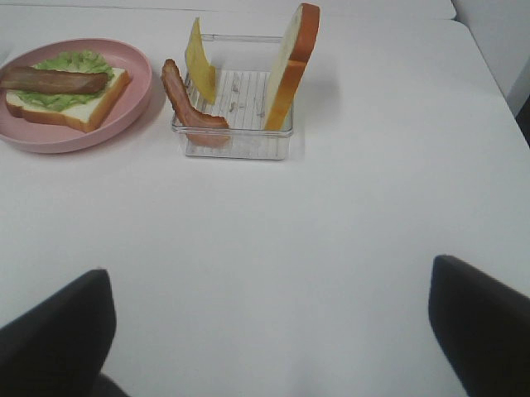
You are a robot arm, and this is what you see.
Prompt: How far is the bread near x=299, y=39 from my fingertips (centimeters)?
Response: 34.6 centimetres.

